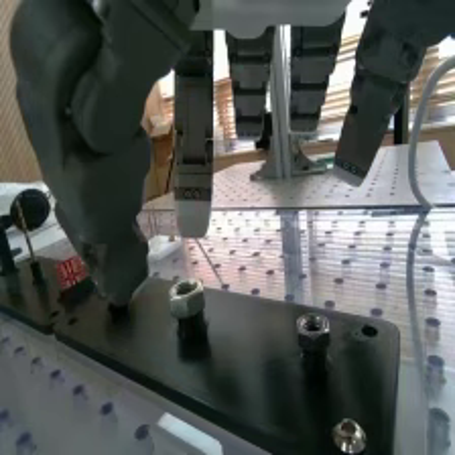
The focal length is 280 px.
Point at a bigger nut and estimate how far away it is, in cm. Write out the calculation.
Pixel: (187, 295)
Edges: (184, 282), (189, 316)
Size in the image = sqrt((189 - 184)^2 + (316 - 282)^2) = 34 px
Physical size: about 1.7 cm
Depth = focal length * physical size / size in the image = 280 * 1.7 / 34 = 14.0 cm
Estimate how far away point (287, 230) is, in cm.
27.8
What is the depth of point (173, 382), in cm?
12.3
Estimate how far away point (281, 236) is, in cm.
26.5
